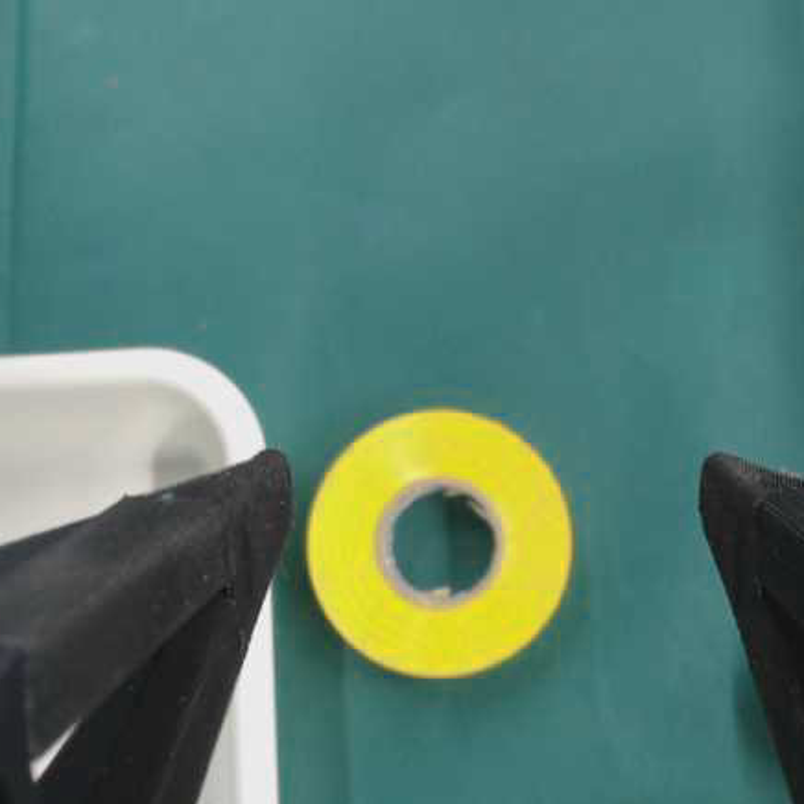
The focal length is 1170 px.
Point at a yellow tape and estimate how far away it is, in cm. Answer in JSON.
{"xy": [421, 635], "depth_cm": 32.7}
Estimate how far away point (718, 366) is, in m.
0.352
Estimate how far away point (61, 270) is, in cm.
35.9
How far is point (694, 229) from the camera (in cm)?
35.6
